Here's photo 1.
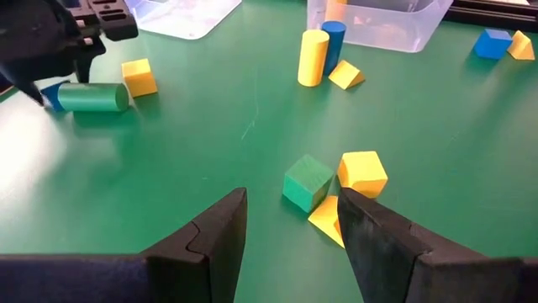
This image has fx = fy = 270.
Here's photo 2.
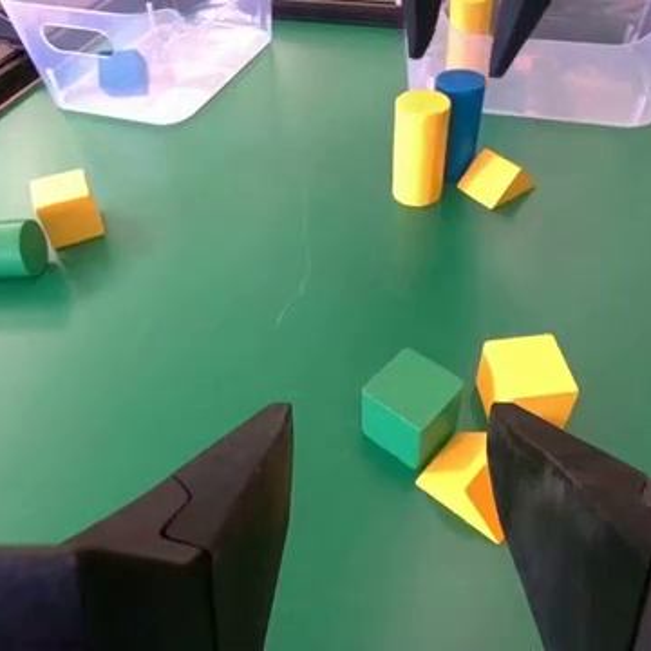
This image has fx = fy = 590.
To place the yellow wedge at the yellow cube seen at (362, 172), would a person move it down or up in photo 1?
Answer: up
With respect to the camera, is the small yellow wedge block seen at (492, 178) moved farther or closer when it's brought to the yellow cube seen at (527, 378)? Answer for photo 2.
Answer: closer
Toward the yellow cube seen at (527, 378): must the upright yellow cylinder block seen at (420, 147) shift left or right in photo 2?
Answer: right
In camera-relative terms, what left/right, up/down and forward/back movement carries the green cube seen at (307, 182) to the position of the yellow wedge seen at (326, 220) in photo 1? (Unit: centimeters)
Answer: right: 1.6, down: 3.1, forward: 0.2
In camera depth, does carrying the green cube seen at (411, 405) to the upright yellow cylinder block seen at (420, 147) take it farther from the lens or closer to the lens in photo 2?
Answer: farther
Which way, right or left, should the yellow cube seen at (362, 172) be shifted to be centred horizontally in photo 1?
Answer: left
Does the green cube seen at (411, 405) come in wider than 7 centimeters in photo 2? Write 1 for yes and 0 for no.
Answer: 0
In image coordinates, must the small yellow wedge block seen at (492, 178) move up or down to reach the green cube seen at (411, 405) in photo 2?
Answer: down
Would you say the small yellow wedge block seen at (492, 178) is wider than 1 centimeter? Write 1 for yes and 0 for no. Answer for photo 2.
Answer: 1
